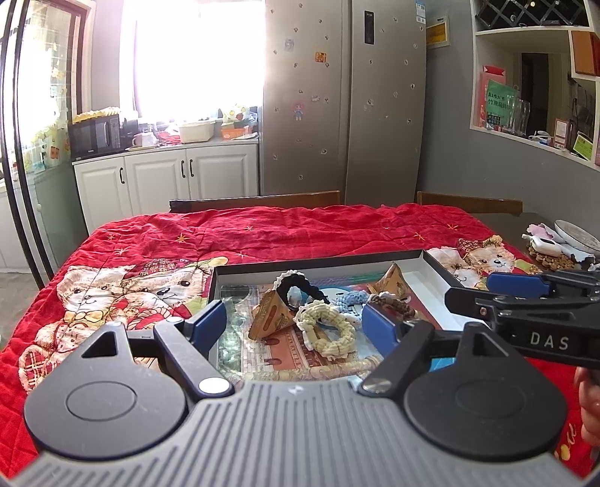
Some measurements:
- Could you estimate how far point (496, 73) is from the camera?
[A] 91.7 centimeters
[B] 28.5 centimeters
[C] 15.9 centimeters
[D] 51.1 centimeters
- [A] 91.7 centimeters
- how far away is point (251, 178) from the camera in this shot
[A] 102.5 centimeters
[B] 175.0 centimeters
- [B] 175.0 centimeters
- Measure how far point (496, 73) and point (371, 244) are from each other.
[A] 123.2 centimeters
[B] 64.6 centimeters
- [A] 123.2 centimeters
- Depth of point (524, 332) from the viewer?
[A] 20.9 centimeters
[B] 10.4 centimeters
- [B] 10.4 centimeters
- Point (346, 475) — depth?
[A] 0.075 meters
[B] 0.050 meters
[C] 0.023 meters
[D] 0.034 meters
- [D] 0.034 meters
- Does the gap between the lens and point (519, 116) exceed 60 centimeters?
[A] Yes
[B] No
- [A] Yes
